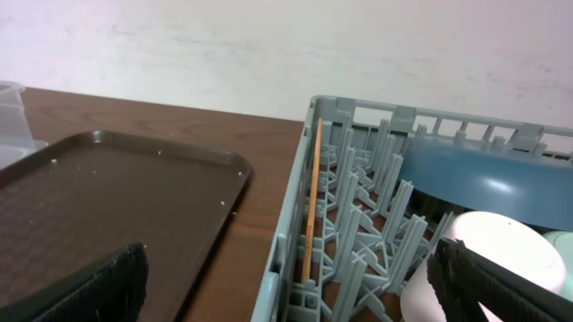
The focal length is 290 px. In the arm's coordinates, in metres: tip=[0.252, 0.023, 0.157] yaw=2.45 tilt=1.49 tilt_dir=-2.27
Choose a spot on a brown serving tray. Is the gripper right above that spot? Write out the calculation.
Brown serving tray: pixel (106, 187)
Going straight down, the gripper lands: below the picture
Gap right in the picture ≈ -0.223 m
Gap up in the picture ≈ 0.244 m
Picture right, in the arm's axes = (cos(yaw), sin(yaw)) = (cos(2.45), sin(2.45)) = (-0.770, 0.638)
Picture up, in the arm's axes = (-sin(yaw), cos(yaw)) = (-0.638, -0.770)
Move = gap right × picture right + gap up × picture up = -0.223 × (-0.770, 0.638) + 0.244 × (-0.638, -0.770) = (0.016, -0.330) m
Target = tip + move = (0.252, 0.023) + (0.016, -0.330) = (0.268, -0.307) m
Distance to move = √(0.016² + (-0.330)²) = 0.330 m
Lined up (within 0.02 m)? 0.330 ≥ 0.02, so no
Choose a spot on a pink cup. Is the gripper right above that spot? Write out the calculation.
Pink cup: pixel (488, 246)
Going straight down, the gripper lands: below the picture
Gap right in the picture ≈ 0.121 m
Gap up in the picture ≈ 0.056 m
Picture right, in the arm's axes = (cos(yaw), sin(yaw)) = (cos(2.45), sin(2.45)) = (-0.770, 0.638)
Picture up, in the arm's axes = (-sin(yaw), cos(yaw)) = (-0.638, -0.770)
Move = gap right × picture right + gap up × picture up = 0.121 × (-0.770, 0.638) + 0.056 × (-0.638, -0.770) = (-0.129, 0.034) m
Target = tip + move = (0.252, 0.023) + (-0.129, 0.034) = (0.123, 0.057) m
Distance to move = √((-0.129)² + 0.034²) = 0.133 m
Lined up (within 0.02 m)? 0.133 ≥ 0.02, so no
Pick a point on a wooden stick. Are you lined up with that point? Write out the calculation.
Wooden stick: pixel (312, 206)
Going straight down, the gripper lands: below the picture
Gap right in the picture ≈ 0.037 m
Gap up in the picture ≈ 0.192 m
Picture right, in the arm's axes = (cos(yaw), sin(yaw)) = (cos(2.45), sin(2.45)) = (-0.770, 0.638)
Picture up, in the arm's axes = (-sin(yaw), cos(yaw)) = (-0.638, -0.770)
Move = gap right × picture right + gap up × picture up = 0.037 × (-0.770, 0.638) + 0.192 × (-0.638, -0.770) = (-0.151, -0.124) m
Target = tip + move = (0.252, 0.023) + (-0.151, -0.124) = (0.101, -0.101) m
Distance to move = √((-0.151)² + (-0.124)²) = 0.195 m
Lined up (within 0.02 m)? 0.195 ≥ 0.02, so no
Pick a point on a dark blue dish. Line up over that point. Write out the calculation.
Dark blue dish: pixel (484, 182)
Going straight down, the gripper lands: below the picture
Gap right in the picture ≈ 0.182 m
Gap up in the picture ≈ 0.150 m
Picture right, in the arm's axes = (cos(yaw), sin(yaw)) = (cos(2.45), sin(2.45)) = (-0.770, 0.638)
Picture up, in the arm's axes = (-sin(yaw), cos(yaw)) = (-0.638, -0.770)
Move = gap right × picture right + gap up × picture up = 0.182 × (-0.770, 0.638) + 0.150 × (-0.638, -0.770) = (-0.236, 0.001) m
Target = tip + move = (0.252, 0.023) + (-0.236, 0.001) = (0.016, 0.024) m
Distance to move = √((-0.236)² + 0.001²) = 0.236 m
Already lined up (within 0.02 m)? 0.236 ≥ 0.02, so no
